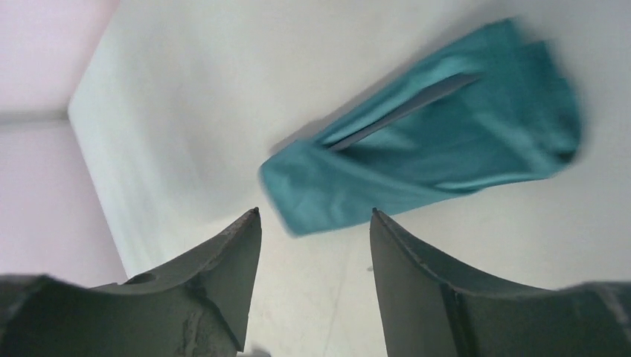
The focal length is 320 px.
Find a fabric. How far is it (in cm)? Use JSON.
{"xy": [493, 135], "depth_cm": 20.0}
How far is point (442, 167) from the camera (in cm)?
22.6
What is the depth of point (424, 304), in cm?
7.5
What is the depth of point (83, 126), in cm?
73.7
